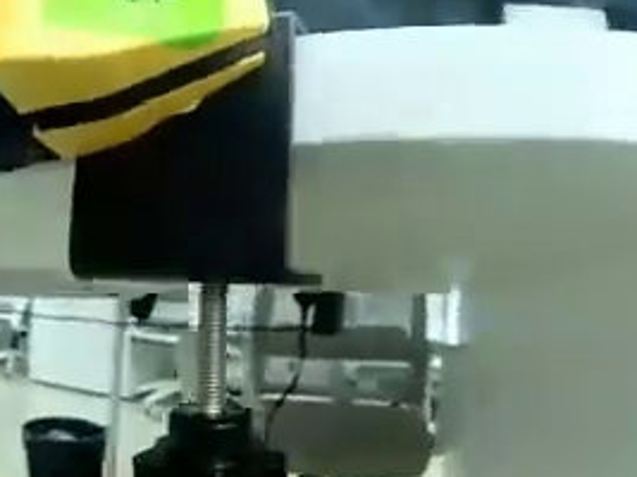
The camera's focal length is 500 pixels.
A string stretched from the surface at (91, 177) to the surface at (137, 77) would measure 3.3 centimetres.
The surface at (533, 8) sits 293.9 centimetres from the camera.
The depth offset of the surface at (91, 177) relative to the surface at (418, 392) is -112.1 centimetres.
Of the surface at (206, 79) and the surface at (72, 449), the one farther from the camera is the surface at (72, 449).
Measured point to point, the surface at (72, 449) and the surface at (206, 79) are 134.4 centimetres apart.
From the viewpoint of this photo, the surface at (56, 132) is 8.3 centimetres away.
